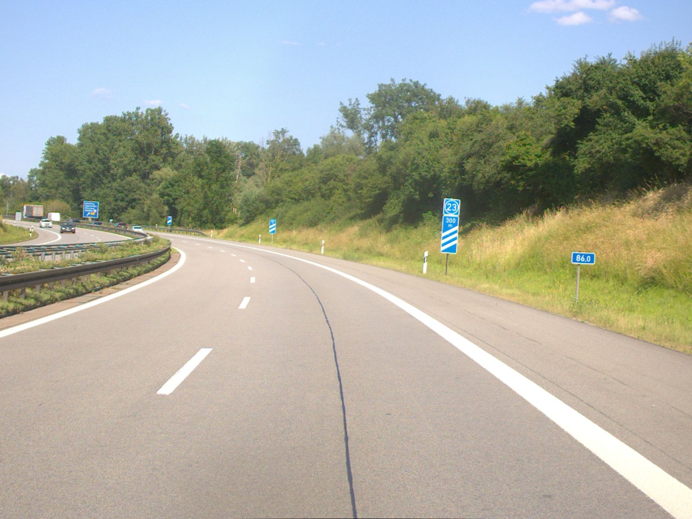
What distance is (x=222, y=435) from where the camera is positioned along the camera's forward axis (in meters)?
11.6

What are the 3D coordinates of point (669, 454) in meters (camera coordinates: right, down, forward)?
(2.26, 1.36, 10.35)

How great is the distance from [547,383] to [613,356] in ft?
12.6

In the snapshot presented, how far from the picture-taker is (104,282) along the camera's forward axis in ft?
139

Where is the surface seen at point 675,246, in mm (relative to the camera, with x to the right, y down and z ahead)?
(8629, -338, 38756)

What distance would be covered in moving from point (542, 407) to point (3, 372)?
22.1 ft

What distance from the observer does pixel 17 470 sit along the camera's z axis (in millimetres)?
9913

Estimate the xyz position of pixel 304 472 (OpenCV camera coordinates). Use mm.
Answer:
(-274, 1396, 9766)

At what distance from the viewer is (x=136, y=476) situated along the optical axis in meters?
9.63

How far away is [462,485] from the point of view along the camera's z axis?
9152 mm

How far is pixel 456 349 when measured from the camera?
66.9 ft

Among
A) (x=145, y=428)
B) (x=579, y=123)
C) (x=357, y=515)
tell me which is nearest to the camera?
(x=357, y=515)

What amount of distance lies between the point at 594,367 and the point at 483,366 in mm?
1312

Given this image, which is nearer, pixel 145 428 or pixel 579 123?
pixel 145 428

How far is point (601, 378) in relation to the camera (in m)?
16.0

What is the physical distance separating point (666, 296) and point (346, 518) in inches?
1189

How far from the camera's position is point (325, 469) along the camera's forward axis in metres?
9.90

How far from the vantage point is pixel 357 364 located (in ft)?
59.0

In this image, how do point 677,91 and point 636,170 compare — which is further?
point 636,170

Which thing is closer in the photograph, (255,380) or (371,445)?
(371,445)

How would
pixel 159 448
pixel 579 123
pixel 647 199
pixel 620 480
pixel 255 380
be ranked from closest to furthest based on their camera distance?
pixel 620 480 < pixel 159 448 < pixel 255 380 < pixel 647 199 < pixel 579 123

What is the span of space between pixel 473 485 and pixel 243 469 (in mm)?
1629

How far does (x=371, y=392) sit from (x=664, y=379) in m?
3.39
